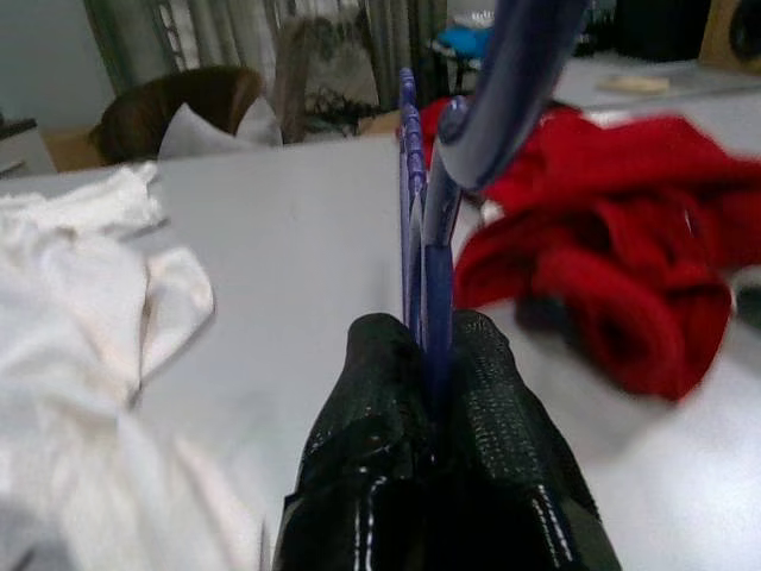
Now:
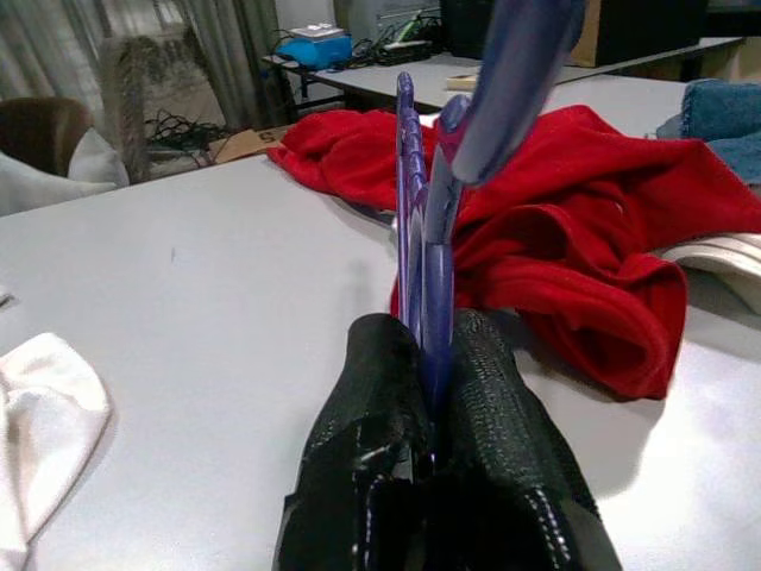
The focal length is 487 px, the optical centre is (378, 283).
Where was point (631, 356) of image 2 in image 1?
[644, 353]
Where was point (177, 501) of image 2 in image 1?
[241, 384]
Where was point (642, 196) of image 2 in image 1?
[721, 212]
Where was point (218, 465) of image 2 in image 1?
[276, 368]
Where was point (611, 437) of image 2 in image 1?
[611, 424]
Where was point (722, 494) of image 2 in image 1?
[696, 494]
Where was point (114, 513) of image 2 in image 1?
[198, 381]
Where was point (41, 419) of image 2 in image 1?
[166, 305]
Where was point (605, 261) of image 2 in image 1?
[653, 265]
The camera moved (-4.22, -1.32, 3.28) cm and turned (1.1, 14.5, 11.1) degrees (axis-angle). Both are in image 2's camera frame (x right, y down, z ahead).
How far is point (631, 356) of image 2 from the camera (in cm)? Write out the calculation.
In image 1: (644, 353)
Lens distortion: small
Corrected for the turn = (644, 353) rotated by (-1.1, -14.5, -11.1) degrees = (510, 319)
Shift in x = 510 - 631 = -121 px
Pixels from centre = 510 - 378 = 132 px
Depth = (focal length * move right - pixels from centre * move ahead) / shift = (487 * (-4.22) - 132 * 3.28) / (-121) = (-2055.14 - 432.96) / (-121) = -2488.1 / (-121) = 20.6 cm
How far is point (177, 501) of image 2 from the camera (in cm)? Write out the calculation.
In image 1: (241, 384)
Lens distortion: small
Corrected for the turn = (241, 384) rotated by (-1.1, -14.5, -11.1) degrees = (121, 445)
Shift in x = 121 - 177 = -56 px
Pixels from centre = 121 - 378 = -257 px
Depth = (focal length * move right - pixels from centre * move ahead) / shift = (487 * (-4.22) - (-257) * 3.28) / (-56) = (-2055.14 - (-842.96)) / (-56) = -1212.18 / (-56) = 21.6 cm
